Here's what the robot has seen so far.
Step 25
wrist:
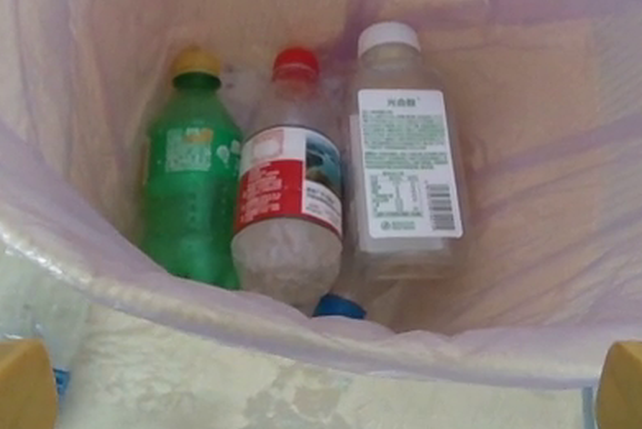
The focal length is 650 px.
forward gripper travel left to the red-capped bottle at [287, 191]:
236mm.
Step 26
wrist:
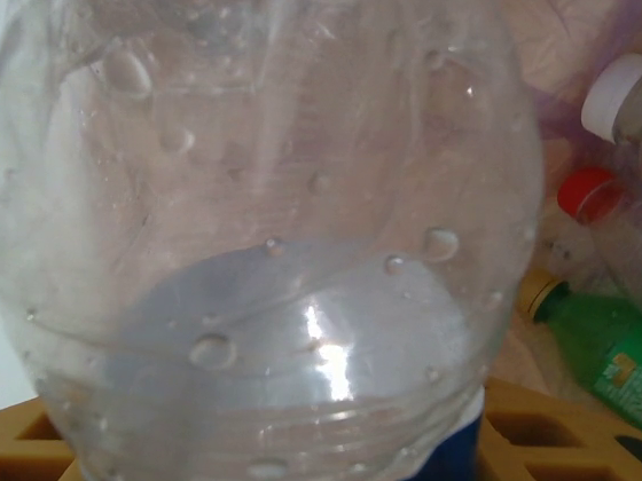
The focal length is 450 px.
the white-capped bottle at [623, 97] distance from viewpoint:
203mm.
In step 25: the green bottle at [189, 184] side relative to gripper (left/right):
Left.
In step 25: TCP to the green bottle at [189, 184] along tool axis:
259mm.
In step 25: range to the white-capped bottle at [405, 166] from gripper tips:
283mm.
